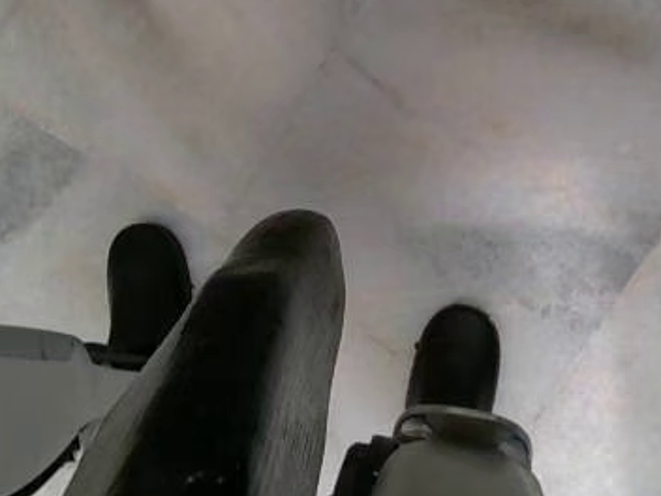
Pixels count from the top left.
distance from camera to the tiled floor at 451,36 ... 63.9 cm.
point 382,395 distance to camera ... 66.0 cm.
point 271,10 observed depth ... 66.9 cm.
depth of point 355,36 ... 65.5 cm.
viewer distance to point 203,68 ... 68.2 cm.
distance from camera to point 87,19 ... 70.3 cm.
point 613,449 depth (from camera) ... 62.3 cm.
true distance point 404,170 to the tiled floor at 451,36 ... 12.3 cm.
